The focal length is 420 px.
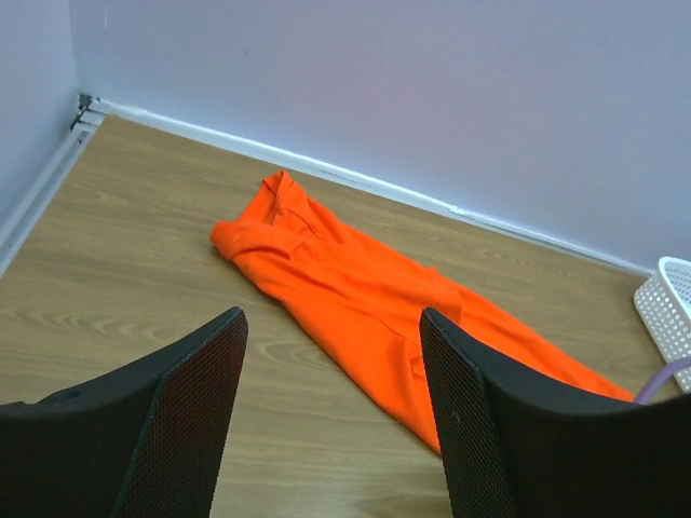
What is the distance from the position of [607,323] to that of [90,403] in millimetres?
822

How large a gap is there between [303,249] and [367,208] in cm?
17.3

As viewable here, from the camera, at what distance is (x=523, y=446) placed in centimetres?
6.2

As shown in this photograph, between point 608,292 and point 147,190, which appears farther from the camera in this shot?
point 608,292

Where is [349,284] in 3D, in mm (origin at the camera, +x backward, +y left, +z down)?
(-531, -1, 24)

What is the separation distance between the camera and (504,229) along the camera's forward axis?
792 millimetres

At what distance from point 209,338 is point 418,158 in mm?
636

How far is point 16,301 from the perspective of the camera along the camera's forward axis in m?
0.380

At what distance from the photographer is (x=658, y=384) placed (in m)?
0.653

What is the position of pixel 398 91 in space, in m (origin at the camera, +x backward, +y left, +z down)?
(-0.610, -0.073, -0.252)

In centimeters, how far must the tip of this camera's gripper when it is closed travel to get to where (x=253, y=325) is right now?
32.9

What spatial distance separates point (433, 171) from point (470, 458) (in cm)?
67.2

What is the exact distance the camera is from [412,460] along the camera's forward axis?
43.5 centimetres

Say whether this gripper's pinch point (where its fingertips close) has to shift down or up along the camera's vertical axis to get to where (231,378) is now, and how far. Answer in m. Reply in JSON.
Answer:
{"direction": "down", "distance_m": 0.018}

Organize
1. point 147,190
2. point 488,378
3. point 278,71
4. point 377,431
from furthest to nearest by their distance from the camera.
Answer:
point 278,71, point 147,190, point 377,431, point 488,378

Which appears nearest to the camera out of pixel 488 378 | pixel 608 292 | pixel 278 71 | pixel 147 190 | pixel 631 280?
pixel 488 378

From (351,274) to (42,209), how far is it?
35.0 centimetres

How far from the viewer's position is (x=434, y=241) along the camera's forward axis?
679mm

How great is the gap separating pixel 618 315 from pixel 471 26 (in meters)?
0.556

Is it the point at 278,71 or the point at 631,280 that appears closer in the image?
the point at 278,71

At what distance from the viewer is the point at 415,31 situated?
54.8 cm

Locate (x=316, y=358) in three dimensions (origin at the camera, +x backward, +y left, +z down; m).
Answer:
(-0.465, 0.035, 0.103)

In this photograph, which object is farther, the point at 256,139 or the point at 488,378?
the point at 256,139

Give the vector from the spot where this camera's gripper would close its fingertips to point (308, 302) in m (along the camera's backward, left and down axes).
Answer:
(-0.338, 0.041, 0.027)

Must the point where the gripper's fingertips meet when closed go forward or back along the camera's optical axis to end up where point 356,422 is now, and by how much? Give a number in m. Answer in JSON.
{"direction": "forward", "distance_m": 0.288}

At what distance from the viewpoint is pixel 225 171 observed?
1.939 ft

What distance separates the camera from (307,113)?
0.633 meters
